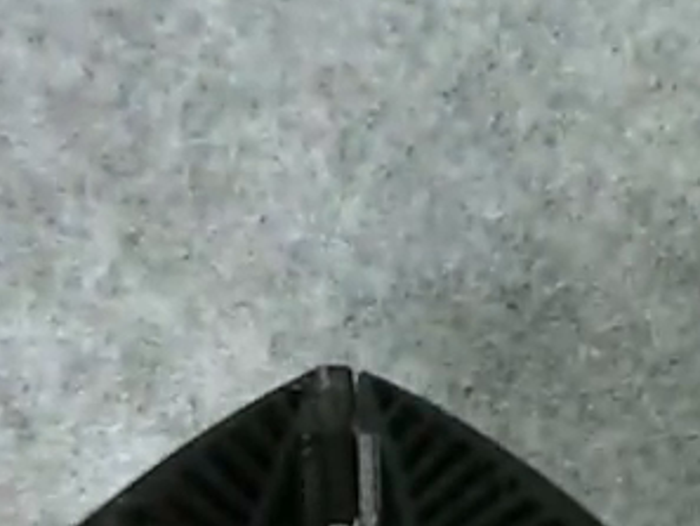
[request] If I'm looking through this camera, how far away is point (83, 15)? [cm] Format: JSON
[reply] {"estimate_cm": 13.5}
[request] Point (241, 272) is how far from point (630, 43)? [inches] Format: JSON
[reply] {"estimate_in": 2.3}
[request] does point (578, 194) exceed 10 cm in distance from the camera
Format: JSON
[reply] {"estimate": true}
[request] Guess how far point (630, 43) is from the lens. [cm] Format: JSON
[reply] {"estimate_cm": 13.2}
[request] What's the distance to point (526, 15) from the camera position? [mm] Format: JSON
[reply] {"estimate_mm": 132}
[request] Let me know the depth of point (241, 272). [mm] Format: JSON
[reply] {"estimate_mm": 141}
